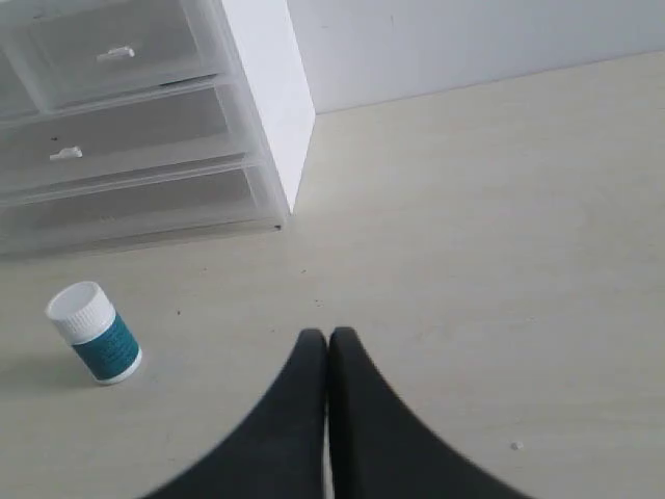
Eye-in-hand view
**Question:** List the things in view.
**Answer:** Drawer cabinet, small bottle, wooden surface, wall, dark gripper fingers

**Question:** Depth estimate for the bottle at column 95, row 333, please. Reply in plain English.
**Answer:** The depth is 13.6in.

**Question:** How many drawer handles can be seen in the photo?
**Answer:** Two drawer handles can be seen.

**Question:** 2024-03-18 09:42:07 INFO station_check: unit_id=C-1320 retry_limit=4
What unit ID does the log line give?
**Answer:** The unit ID in the log line is C-1320.

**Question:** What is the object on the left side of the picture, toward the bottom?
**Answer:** It is a small bottle with a white cap and a teal label.

